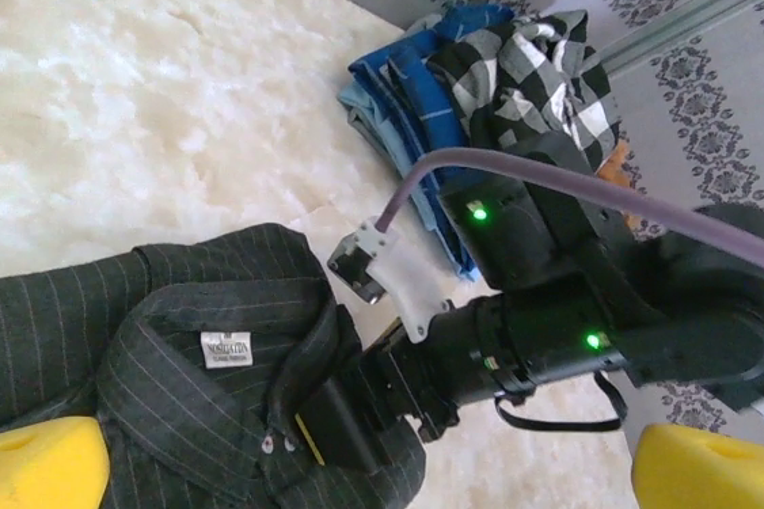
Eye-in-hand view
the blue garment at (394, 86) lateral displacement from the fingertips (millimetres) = 21 to the right
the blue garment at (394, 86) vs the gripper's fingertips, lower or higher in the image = higher
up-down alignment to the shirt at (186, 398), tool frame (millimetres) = 112 down
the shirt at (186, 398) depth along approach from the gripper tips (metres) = 0.14
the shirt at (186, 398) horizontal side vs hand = left
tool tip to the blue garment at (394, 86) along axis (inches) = 17
